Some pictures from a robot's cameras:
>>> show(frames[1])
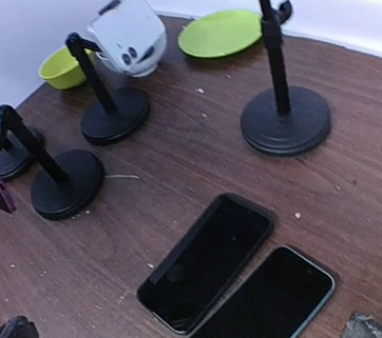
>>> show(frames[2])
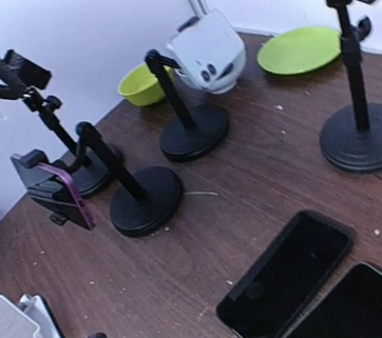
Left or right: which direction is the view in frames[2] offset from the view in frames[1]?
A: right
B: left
B
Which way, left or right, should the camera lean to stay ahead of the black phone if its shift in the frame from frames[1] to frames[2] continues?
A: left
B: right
B
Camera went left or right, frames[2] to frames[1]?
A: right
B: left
A
